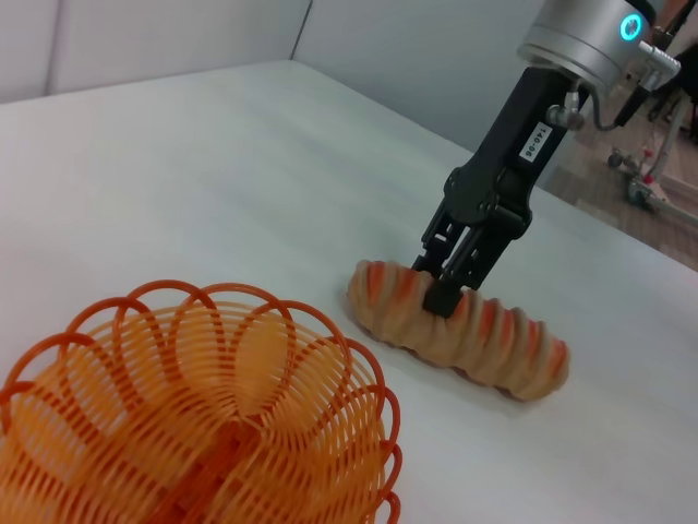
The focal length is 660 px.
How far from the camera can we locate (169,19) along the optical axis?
0.570 meters

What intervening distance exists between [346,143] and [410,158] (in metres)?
0.075

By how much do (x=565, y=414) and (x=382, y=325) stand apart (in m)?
0.125

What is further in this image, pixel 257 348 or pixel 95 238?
pixel 95 238

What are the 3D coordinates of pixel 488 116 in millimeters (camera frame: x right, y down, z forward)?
(176, -180, 805)

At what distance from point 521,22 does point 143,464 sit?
0.668 metres

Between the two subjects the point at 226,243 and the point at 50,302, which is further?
the point at 226,243

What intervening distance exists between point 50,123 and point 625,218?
3293mm

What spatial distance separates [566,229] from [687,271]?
15.2cm

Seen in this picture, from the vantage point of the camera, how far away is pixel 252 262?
40.8 centimetres

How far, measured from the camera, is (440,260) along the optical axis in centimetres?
39.6

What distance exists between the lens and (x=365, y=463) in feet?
0.840

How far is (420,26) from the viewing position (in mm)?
780

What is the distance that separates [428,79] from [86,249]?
0.551 metres

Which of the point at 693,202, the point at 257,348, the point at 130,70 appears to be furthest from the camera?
the point at 693,202

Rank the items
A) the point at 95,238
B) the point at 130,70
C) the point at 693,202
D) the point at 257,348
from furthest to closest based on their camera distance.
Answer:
the point at 693,202
the point at 130,70
the point at 95,238
the point at 257,348

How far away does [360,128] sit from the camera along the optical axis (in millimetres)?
699

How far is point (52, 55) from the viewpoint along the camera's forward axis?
0.475 metres

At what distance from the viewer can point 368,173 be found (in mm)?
601

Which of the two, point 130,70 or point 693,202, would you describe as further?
point 693,202

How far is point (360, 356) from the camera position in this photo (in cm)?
36.9

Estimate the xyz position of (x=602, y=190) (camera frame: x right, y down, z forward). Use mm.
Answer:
(1402, -402, 3601)

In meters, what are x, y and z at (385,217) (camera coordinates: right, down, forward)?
(0.035, -0.038, 0.535)
